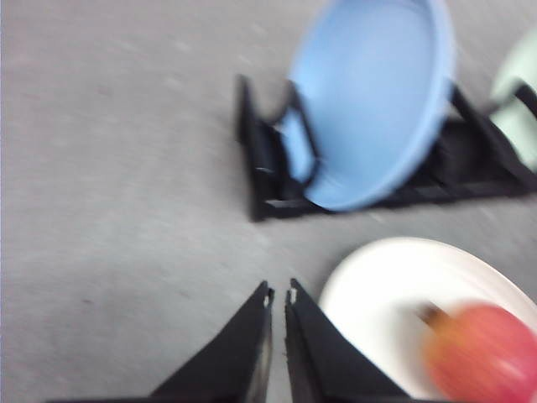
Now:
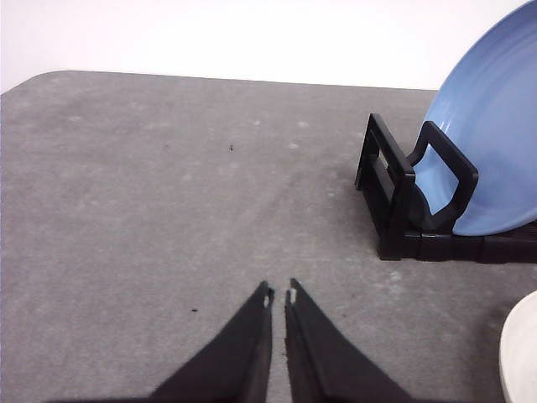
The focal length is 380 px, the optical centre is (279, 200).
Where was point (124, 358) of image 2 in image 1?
[35, 356]
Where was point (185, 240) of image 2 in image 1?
[69, 227]
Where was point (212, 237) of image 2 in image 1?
[96, 219]
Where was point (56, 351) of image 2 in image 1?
out of view
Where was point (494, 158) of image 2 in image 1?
[346, 129]
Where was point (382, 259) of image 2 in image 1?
[251, 223]
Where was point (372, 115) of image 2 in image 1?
[243, 79]
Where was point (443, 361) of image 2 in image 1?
hidden
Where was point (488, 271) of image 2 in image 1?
[334, 224]
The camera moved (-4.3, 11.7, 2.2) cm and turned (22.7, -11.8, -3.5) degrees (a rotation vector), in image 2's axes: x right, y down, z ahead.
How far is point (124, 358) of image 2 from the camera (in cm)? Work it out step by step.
Match in image 1: (35, 356)
Lens distortion: small
Without the rotation = (35, 356) rotated by (-22.7, 11.8, 3.5) degrees = (72, 525)
Disparity in y = 525 − 358 = 167 px
Pixels from centre = 525 − 200 = 325 px
Depth = (focal length × move down − pixels from centre × move ahead) / disparity = (380 × 11.7 − 325 × 2.2) / 167 = (4446 − 715) / 167 = 3731 / 167 = 22.3 cm
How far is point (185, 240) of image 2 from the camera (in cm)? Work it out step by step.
Match in image 1: (69, 227)
Lens distortion: small
Without the rotation = (69, 227) rotated by (-22.7, 11.8, 3.5) degrees = (141, 370)
Disparity in y = 370 − 240 = 130 px
Pixels from centre = 370 − 200 = 170 px
Depth = (focal length × move down − pixels from centre × move ahead) / disparity = (380 × 11.7 − 170 × 2.2) / 130 = (4446 − 374) / 130 = 4072 / 130 = 31.3 cm
